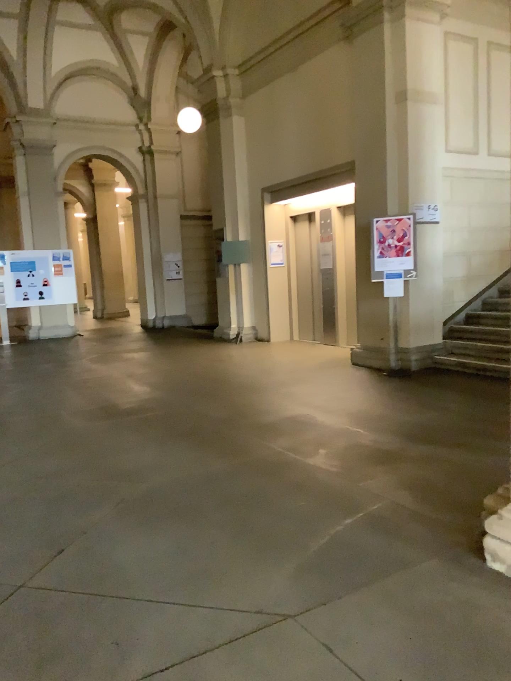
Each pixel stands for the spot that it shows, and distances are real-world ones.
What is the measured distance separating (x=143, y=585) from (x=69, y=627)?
341 millimetres

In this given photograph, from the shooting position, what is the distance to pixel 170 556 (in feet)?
8.32

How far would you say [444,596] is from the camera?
2.13 m

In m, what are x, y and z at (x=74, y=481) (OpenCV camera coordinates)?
(-1.12, 0.92, 3.51)

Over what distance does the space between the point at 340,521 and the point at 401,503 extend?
1.28ft

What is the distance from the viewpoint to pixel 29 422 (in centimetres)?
491

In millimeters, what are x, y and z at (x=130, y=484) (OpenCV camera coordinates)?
(-750, 915, 3422)

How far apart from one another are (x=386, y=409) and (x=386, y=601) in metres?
2.77

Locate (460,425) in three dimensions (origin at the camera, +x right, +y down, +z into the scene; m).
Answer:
(1.54, 0.69, 4.22)

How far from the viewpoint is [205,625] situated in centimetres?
204

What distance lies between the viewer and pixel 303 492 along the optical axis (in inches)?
126

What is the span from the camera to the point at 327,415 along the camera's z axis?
473 cm

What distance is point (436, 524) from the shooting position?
2705mm

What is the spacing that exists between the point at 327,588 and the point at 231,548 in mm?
532

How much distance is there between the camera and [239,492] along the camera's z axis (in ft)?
10.6

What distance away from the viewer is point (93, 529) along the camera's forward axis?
2832 millimetres

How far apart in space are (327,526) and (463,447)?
4.78ft
